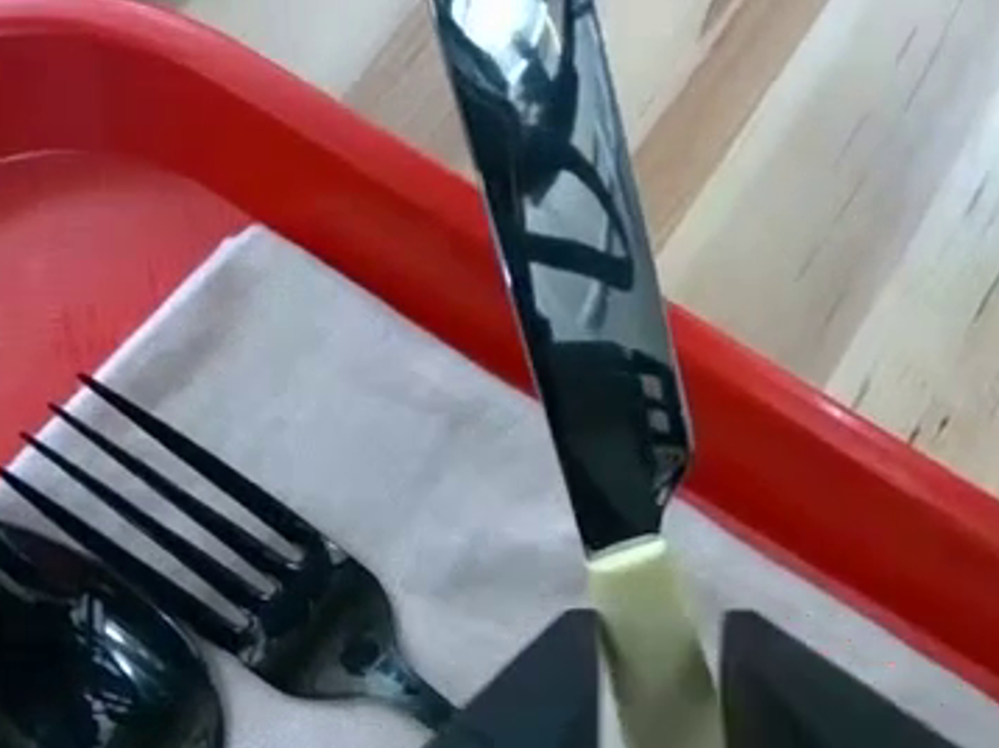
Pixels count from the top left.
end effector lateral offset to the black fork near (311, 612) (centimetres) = 6 left
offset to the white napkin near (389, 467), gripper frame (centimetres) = 5 left, 1 up, 6 forward
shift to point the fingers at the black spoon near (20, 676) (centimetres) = 10 left, 2 down
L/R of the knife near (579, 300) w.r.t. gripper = left
